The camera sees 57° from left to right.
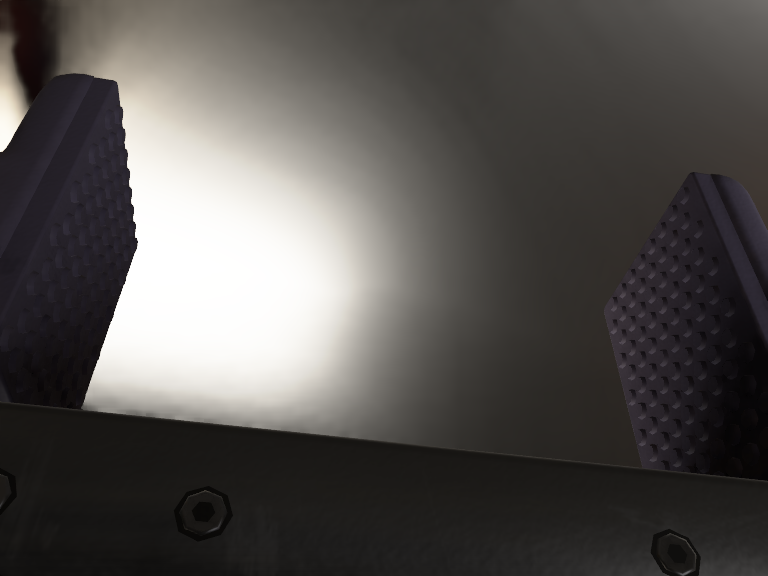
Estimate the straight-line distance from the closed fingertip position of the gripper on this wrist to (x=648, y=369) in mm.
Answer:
53

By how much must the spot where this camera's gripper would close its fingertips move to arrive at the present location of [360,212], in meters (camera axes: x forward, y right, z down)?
(0.107, -0.010, -0.011)

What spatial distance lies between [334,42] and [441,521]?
6.20 inches

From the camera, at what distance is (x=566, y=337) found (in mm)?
288

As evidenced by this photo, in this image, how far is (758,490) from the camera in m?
0.07

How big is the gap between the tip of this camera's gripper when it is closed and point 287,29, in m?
0.09

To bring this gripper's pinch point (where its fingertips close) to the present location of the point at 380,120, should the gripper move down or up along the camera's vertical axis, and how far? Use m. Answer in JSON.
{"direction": "up", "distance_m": 0.036}

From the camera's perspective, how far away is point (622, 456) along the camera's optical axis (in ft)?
1.17

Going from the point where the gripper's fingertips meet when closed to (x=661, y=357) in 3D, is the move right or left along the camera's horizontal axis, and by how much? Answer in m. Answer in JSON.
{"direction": "right", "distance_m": 0.045}

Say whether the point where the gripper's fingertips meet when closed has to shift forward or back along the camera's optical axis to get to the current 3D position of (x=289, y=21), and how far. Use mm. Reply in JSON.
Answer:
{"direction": "forward", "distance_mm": 59}

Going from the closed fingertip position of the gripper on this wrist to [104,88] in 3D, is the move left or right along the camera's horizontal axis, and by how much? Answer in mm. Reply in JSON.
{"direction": "left", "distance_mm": 45}

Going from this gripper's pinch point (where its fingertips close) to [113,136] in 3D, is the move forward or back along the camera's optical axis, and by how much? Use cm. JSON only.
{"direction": "back", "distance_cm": 2.0}

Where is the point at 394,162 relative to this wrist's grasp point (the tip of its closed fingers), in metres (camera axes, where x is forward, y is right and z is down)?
(0.093, 0.001, -0.025)

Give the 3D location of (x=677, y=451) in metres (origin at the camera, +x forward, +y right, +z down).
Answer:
(0.114, 0.047, 0.026)

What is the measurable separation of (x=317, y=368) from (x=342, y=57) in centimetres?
14.1

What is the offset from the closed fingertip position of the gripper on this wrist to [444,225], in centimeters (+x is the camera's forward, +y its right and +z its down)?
(11.2, 1.8, -0.7)

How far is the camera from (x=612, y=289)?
0.879 ft

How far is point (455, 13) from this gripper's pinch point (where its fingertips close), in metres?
0.08

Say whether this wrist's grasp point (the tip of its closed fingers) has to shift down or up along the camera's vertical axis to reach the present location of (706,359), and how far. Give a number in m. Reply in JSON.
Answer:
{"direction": "down", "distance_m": 0.025}

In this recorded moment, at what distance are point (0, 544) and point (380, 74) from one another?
0.17 meters
